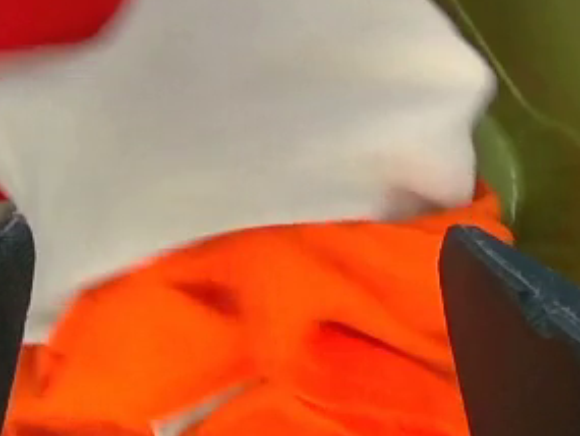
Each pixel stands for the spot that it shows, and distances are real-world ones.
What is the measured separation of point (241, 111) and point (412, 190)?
64mm

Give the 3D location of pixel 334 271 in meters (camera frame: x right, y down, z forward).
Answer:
(0.014, 0.017, 0.256)

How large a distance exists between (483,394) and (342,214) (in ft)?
0.44

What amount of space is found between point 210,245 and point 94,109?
7.0 cm

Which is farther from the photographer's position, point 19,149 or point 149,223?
point 19,149

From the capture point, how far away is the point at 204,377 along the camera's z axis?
0.872 ft

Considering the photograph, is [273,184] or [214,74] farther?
[214,74]

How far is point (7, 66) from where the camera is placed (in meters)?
0.28

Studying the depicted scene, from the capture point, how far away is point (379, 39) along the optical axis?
0.902 ft

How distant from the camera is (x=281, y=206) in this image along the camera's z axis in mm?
251

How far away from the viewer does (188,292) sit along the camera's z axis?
0.835ft

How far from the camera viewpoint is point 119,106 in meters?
0.28

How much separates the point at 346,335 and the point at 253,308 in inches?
1.41

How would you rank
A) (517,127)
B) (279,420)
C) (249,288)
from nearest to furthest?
(249,288)
(279,420)
(517,127)

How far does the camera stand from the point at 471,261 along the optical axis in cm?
13.1

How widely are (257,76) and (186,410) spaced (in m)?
0.12

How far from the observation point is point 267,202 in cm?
25.1

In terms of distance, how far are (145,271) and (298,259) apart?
0.05 meters

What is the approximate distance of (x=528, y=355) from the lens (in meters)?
0.11

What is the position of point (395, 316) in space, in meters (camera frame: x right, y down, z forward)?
(0.035, 0.032, 0.271)

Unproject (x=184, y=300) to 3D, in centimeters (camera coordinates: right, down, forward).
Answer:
(-3.3, 2.6, 25.4)

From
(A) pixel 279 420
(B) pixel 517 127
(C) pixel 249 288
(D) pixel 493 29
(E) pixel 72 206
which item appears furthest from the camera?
(B) pixel 517 127

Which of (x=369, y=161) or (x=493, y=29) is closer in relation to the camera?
(x=369, y=161)
